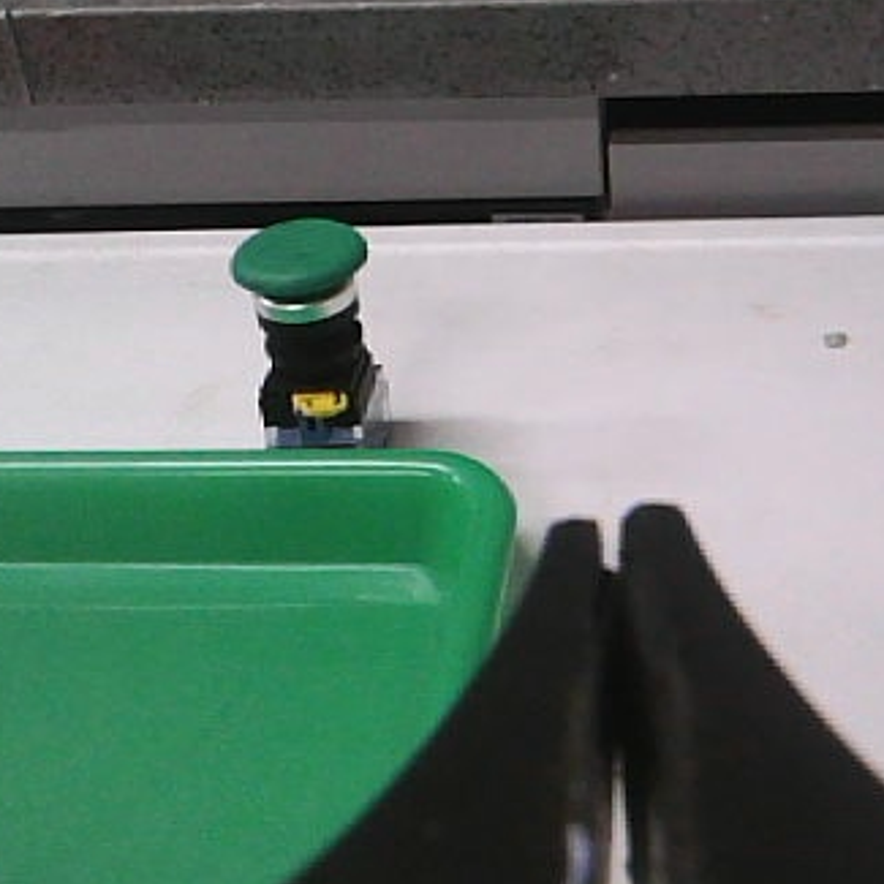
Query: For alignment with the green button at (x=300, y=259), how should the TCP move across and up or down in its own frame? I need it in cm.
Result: left: 9.0 centimeters, down: 6.4 centimeters
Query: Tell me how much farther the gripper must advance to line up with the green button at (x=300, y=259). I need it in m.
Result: ~0.253 meters
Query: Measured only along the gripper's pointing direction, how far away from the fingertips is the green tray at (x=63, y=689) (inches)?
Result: ~7.1 inches
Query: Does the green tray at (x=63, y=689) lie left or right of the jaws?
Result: left
